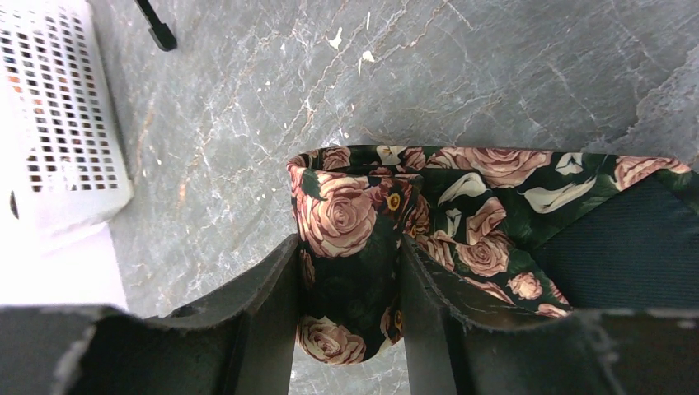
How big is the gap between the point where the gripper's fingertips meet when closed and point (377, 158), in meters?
0.043

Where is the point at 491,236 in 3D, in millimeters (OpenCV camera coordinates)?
(54, 15, 140)

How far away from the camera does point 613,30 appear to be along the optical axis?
0.116 m

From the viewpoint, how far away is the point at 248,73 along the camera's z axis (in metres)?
0.249

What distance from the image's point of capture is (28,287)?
499 mm

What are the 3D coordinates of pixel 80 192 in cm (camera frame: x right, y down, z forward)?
(-29.4, -0.6, 37.8)

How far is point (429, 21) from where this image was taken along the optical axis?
0.515ft

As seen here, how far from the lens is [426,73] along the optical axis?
161 millimetres

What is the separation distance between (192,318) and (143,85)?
1.282ft

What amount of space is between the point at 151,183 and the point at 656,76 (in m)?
0.425

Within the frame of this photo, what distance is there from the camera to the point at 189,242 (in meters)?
0.344

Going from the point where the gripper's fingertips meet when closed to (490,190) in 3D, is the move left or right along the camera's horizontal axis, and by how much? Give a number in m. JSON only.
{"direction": "right", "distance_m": 0.054}

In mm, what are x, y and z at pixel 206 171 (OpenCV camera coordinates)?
(-128, -23, 305)

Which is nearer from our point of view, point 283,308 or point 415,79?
point 283,308

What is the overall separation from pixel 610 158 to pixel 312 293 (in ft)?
0.351

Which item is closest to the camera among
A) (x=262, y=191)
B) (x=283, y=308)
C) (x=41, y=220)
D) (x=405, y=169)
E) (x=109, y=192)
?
(x=283, y=308)

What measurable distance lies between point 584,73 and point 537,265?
0.070m

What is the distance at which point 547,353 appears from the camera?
0.129 ft

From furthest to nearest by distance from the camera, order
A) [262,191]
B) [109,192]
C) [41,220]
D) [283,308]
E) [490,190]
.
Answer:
[109,192], [41,220], [262,191], [490,190], [283,308]

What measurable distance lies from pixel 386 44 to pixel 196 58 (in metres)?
0.194

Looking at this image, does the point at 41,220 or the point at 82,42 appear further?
the point at 82,42

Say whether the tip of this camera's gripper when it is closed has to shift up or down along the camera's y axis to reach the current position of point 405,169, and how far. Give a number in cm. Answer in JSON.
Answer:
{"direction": "up", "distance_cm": 3.2}

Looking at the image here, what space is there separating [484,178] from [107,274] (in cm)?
60.5

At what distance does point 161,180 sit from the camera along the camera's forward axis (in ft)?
1.212

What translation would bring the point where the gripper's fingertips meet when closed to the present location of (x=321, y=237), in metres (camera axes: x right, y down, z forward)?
(-0.009, -0.006, -0.035)

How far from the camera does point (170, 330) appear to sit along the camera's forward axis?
41 mm
